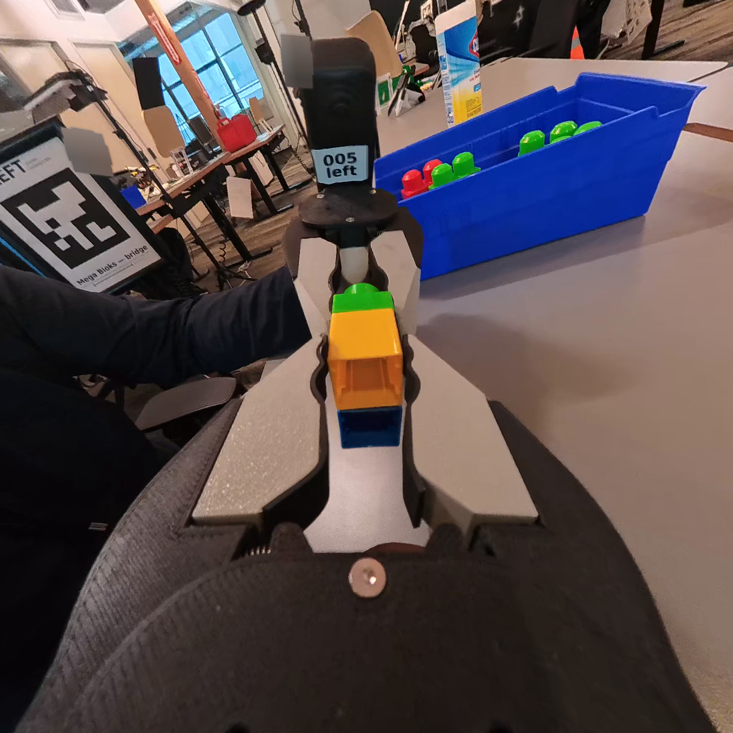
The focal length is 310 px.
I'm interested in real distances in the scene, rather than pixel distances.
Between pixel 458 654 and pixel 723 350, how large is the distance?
28.1 cm

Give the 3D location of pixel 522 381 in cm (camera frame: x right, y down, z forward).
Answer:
(12.2, 1.2, 24.1)

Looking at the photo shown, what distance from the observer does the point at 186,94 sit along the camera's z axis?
4.423m

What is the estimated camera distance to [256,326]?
0.374m

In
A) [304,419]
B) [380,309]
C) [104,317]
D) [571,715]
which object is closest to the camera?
[571,715]

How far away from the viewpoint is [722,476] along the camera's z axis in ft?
0.529

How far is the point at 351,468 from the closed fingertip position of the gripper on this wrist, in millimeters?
131

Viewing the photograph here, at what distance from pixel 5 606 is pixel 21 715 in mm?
114

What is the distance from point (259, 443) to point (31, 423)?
1.276 feet

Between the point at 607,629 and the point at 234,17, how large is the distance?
7.396 metres

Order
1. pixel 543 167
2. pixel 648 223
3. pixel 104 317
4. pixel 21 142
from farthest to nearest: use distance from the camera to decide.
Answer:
pixel 21 142
pixel 104 317
pixel 648 223
pixel 543 167

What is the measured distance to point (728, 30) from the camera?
2716 mm

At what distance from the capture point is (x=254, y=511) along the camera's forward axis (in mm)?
63

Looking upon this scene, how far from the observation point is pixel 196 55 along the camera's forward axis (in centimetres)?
476.4

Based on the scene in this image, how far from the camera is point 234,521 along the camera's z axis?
0.062m

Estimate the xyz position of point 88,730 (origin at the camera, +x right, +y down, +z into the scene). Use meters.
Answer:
(-0.033, 0.043, 0.036)

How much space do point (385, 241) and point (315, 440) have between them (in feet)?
0.549

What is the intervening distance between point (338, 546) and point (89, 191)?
34.30 inches

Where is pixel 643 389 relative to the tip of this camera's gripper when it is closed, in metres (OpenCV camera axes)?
(0.185, 0.030, 0.053)

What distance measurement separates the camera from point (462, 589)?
4.8 cm

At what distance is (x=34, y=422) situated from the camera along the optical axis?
0.312m

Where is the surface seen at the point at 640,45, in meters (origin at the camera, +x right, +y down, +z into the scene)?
(2.844, -3.336, 3.198)

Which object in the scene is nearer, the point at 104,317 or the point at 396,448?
the point at 396,448

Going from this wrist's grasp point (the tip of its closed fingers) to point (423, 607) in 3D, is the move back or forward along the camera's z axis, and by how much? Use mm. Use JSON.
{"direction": "back", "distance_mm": 106}

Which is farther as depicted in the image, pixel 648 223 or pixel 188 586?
pixel 648 223

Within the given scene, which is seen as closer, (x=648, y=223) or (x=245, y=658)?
(x=245, y=658)

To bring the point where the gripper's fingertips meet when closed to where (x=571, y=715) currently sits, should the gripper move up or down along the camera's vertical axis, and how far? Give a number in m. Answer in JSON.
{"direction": "down", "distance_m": 0.057}
